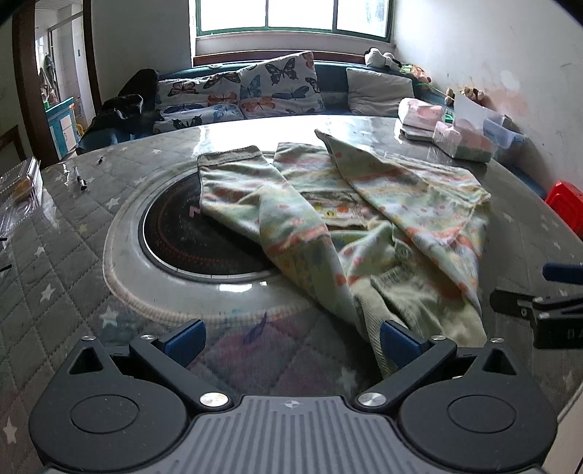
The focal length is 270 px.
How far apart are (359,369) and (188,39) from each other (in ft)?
7.211

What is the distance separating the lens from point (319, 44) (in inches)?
81.48

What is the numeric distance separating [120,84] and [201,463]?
2310mm

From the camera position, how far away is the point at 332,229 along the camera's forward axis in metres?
0.272

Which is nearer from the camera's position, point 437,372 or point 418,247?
point 437,372

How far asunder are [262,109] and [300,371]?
5.880 feet

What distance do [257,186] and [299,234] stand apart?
0.122 metres

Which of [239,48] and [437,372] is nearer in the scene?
[437,372]

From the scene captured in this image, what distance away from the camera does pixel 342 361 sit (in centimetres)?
17.8

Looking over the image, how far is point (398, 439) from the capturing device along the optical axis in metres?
0.046

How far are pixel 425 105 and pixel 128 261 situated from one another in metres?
0.713

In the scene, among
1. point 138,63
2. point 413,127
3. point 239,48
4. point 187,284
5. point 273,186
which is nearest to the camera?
point 187,284

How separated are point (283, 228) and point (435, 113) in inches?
23.23

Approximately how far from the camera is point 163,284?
222mm

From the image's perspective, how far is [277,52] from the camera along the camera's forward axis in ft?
6.175

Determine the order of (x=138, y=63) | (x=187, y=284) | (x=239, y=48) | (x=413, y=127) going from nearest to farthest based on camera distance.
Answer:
(x=187, y=284), (x=413, y=127), (x=138, y=63), (x=239, y=48)

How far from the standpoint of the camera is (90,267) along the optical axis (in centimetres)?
22.8

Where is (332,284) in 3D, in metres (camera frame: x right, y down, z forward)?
(0.028, 0.020, 0.200)

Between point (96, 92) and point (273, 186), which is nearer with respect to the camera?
point (273, 186)

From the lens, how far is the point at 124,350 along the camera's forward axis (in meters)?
0.082

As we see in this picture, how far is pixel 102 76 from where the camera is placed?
51.67 inches

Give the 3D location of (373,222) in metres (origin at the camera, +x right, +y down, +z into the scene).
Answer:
(0.083, -0.036, 0.273)

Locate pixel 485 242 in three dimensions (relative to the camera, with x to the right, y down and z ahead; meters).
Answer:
(0.236, -0.018, 0.273)
